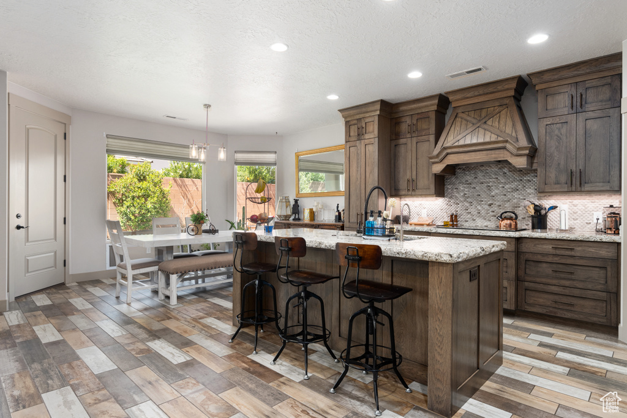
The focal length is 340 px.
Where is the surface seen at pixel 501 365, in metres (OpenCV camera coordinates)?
(1.46, 1.22, 2.67)

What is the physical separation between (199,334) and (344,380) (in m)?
1.58

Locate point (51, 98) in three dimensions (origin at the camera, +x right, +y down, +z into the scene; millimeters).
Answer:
(-3855, -1619, 5059)

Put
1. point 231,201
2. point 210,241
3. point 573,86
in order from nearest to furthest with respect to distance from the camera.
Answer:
point 573,86
point 210,241
point 231,201

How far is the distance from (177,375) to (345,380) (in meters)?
1.21

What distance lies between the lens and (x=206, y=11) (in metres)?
2.70

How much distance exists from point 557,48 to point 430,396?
3.35 metres

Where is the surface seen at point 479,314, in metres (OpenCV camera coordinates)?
(1.13, 0.72, 2.36)

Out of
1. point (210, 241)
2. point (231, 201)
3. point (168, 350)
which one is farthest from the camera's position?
point (231, 201)

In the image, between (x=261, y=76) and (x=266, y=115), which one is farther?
(x=266, y=115)

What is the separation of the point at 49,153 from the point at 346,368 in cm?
537

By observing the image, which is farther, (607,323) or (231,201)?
(231,201)

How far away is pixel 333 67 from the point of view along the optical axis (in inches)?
149

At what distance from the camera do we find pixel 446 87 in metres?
4.41

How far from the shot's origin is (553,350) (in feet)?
9.73

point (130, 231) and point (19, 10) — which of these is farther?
point (130, 231)

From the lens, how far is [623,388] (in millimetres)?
2328

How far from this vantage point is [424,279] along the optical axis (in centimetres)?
231

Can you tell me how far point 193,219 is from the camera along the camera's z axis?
498 centimetres

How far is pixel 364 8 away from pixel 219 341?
3.06 metres

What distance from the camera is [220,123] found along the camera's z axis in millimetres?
6461

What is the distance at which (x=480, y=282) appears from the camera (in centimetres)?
237

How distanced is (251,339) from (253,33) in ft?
9.06
